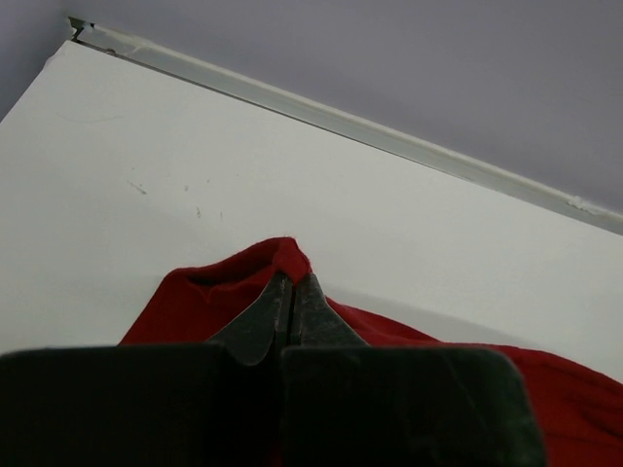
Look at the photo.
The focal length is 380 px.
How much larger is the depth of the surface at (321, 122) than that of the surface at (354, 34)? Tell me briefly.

Close to 67 mm.

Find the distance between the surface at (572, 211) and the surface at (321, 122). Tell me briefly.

I'd say 319 mm.

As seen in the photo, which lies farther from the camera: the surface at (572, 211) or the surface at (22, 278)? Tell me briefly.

The surface at (572, 211), I'd say.

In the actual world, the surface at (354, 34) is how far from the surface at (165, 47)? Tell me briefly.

approx 207 mm

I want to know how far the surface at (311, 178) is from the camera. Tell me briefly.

The camera is 375 mm from the surface at (311, 178).

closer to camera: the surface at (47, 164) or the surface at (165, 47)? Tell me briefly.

Closer: the surface at (47, 164)

